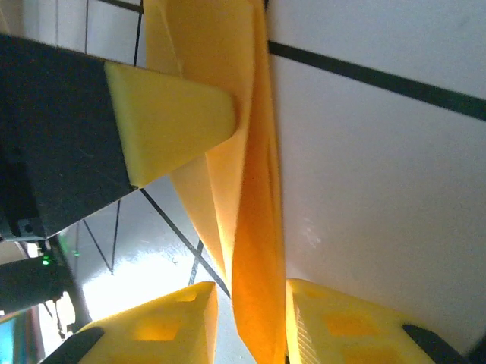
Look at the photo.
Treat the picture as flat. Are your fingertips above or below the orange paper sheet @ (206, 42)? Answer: below
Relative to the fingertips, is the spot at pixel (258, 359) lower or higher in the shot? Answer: lower
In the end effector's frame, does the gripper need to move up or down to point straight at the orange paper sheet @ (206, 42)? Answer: up
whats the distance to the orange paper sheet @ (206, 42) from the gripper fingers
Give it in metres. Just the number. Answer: 0.098
